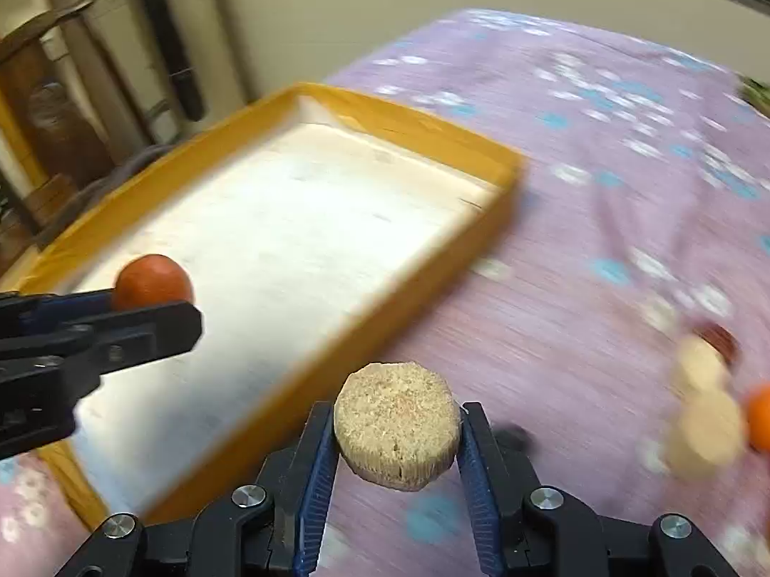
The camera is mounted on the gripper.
front-most of the tomato at 147,280, the round rice cake at 393,412	The round rice cake.
gripper opening for the round rice cake at 393,412	1.2 inches.
the tomato at 147,280 → the round rice cake at 393,412 length	4.0 inches.
